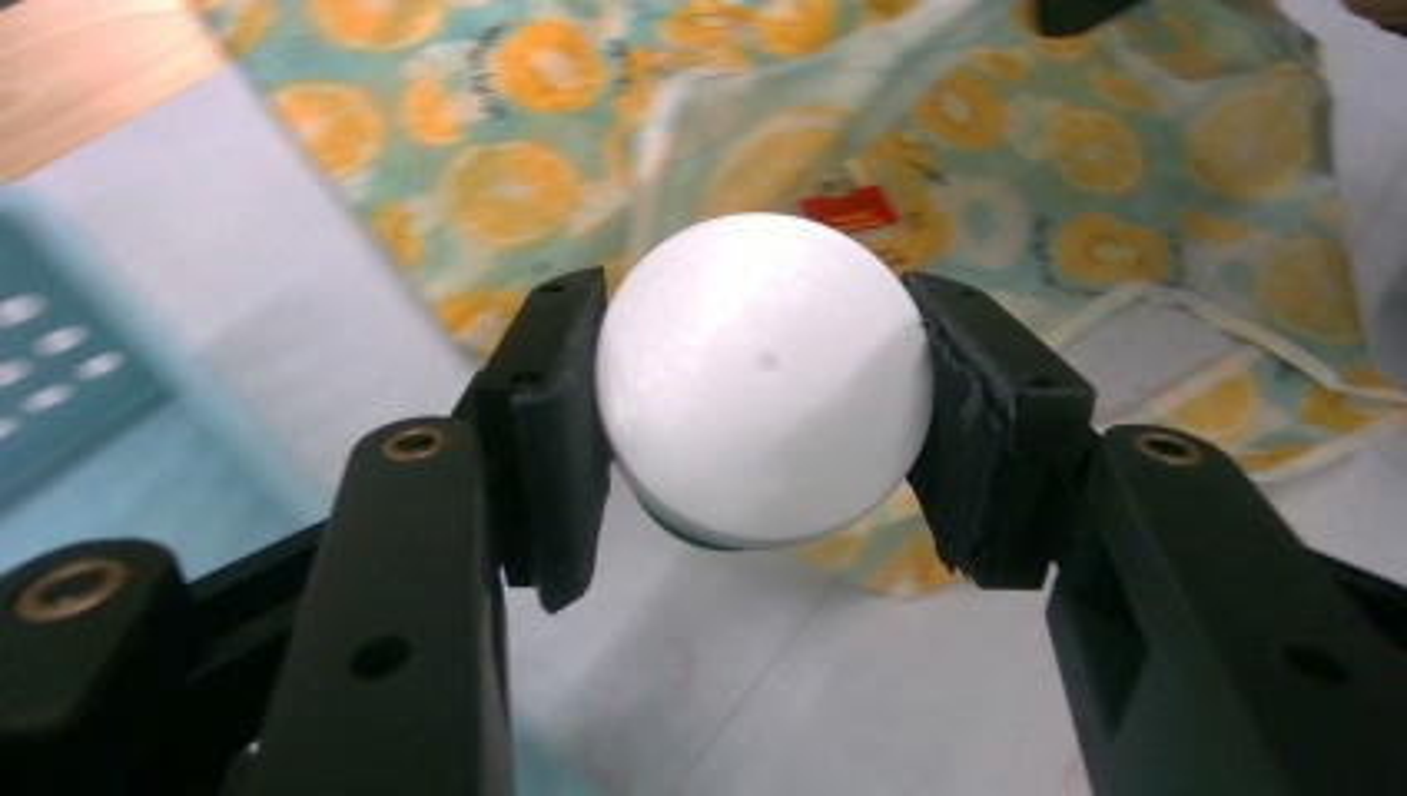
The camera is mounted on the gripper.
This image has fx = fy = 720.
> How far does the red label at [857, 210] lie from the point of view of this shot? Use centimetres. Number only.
28.4
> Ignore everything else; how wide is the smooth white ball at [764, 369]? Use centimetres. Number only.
4.6
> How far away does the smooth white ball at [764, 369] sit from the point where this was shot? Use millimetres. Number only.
95
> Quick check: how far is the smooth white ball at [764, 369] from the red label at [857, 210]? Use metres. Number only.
0.209
